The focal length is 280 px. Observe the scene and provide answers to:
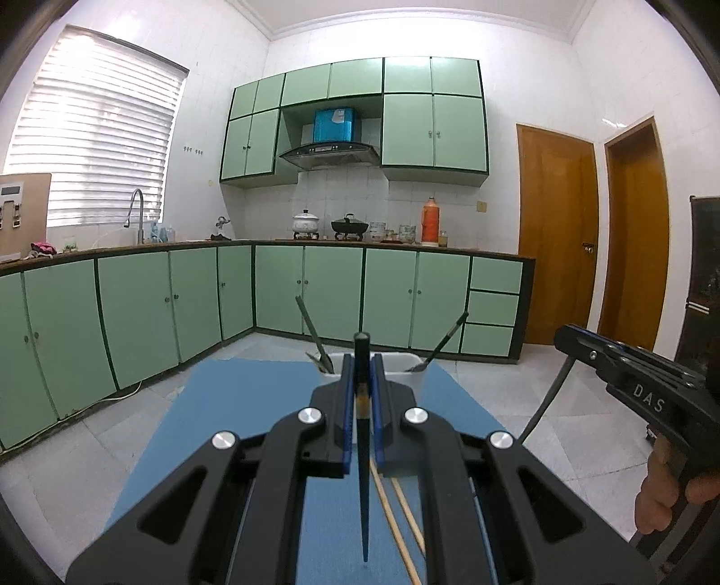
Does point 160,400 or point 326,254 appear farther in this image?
point 326,254

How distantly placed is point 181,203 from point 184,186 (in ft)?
0.513

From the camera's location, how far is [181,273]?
139.7cm

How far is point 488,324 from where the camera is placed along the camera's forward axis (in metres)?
1.779

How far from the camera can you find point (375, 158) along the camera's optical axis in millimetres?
2074

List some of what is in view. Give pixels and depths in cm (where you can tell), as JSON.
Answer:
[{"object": "white utensil holder", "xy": [405, 365]}, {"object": "sink tap", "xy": [140, 231], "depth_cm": 138.8}, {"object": "orange flask", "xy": [431, 221], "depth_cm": 181.9}, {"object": "dark blue chopstick", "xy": [363, 495]}, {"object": "blue mat", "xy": [252, 405], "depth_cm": 44.1}]

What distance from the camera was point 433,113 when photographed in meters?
1.687

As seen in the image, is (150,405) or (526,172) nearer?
(150,405)

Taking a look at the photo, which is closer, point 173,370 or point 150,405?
point 150,405

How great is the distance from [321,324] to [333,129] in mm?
1633

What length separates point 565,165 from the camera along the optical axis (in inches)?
72.79

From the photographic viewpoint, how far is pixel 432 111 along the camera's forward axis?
66.41 inches

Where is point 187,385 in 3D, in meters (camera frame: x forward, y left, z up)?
(0.464, 0.357, -0.184)

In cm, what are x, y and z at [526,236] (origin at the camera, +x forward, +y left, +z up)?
(208.9, -143.8, 51.8)

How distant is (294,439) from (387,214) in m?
2.421

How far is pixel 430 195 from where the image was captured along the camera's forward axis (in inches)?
88.21

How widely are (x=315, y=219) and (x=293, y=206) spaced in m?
0.496

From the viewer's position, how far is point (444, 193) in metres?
2.209
